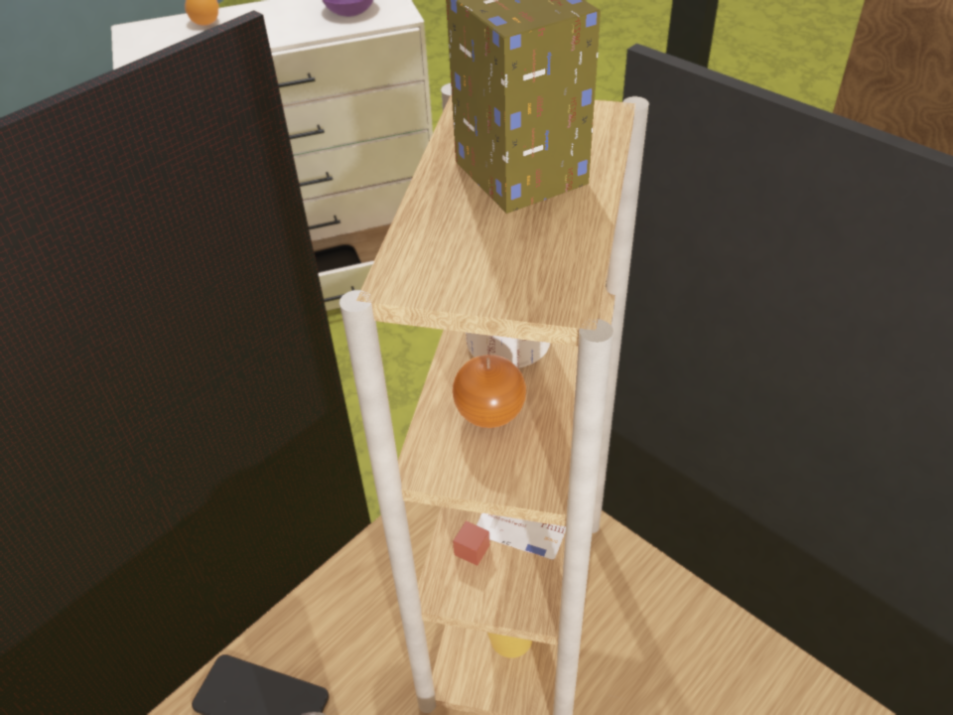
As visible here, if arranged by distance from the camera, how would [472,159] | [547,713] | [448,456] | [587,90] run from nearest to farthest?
1. [587,90]
2. [472,159]
3. [448,456]
4. [547,713]

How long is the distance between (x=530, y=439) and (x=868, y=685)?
1061 millimetres

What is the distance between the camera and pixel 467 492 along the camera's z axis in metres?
0.685

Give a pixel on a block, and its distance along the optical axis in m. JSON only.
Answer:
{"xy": [472, 542], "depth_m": 0.850}

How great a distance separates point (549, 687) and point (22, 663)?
2.722 feet

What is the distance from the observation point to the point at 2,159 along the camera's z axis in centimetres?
93.2

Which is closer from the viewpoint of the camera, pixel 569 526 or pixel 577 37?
pixel 577 37

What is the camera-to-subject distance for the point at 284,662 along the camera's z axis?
1021 mm

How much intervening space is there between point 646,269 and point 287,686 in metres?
0.734

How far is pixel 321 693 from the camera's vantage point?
3.235ft

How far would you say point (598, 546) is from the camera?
1115mm

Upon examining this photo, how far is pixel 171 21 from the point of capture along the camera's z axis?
7.251ft

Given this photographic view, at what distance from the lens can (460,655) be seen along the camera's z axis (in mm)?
1004

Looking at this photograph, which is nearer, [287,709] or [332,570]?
[287,709]

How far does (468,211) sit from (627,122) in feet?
0.541

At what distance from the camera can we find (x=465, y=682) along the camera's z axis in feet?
3.221

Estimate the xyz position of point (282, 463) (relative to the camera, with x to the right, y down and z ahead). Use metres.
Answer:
(-0.340, 0.185, 1.545)

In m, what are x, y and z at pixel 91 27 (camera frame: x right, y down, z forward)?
(-1.489, -1.277, 3.411)

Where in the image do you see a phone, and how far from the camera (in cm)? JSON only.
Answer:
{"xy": [255, 691], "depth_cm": 99.0}
